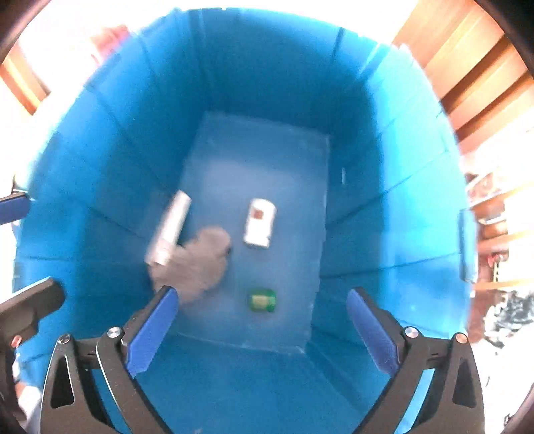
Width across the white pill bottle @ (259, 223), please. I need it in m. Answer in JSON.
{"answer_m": 0.05}

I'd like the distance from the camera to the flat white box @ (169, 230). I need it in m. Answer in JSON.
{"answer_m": 0.35}

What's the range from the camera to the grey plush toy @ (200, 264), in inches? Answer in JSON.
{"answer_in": 13}

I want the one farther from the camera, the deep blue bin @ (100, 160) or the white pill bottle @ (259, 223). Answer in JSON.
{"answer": "white pill bottle"}

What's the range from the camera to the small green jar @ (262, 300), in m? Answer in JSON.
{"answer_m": 0.34}

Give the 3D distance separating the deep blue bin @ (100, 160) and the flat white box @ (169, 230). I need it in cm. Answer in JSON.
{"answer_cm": 19}

